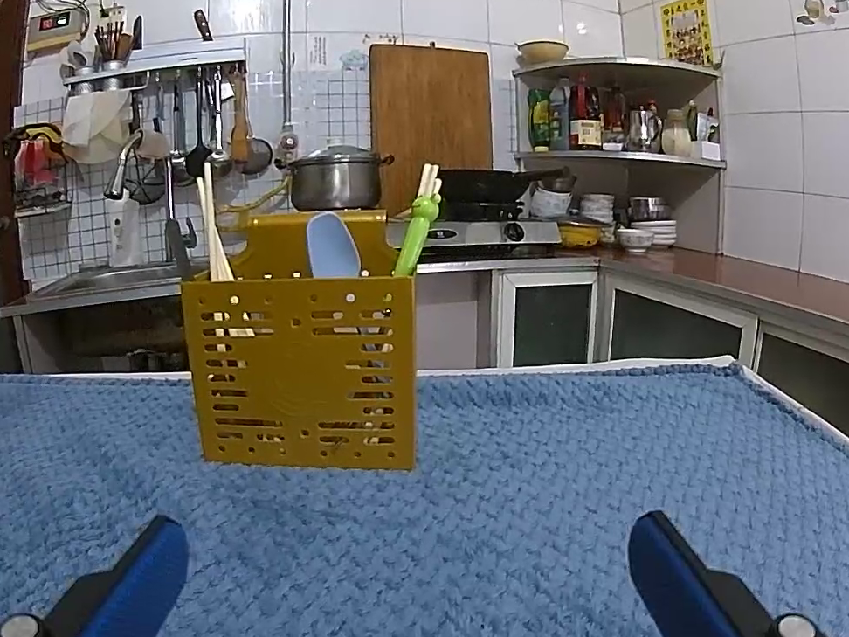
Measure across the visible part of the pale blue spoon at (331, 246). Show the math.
Real size ≈ 4.2 cm
Opposite edges: (324, 211), (338, 277)
Size in the image = √((338 - 324)² + (277 - 211)²) = 67 px
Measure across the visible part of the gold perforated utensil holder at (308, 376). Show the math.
Real size ≈ 18.1 cm
Opposite edges: (296, 214), (302, 465)
Size in the image = √((302 - 296)² + (465 - 214)²) = 251 px
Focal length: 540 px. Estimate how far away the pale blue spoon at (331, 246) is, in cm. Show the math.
Depth = focal length · real size / size in the image = 540 · 4.2 / 67 = 33.9 cm
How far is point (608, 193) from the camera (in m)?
1.943
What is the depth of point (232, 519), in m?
0.294
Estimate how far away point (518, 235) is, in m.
1.365
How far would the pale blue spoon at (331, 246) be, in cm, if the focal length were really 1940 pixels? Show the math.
Depth = focal length · real size / size in the image = 1940 · 4.2 / 67 = 121.6 cm
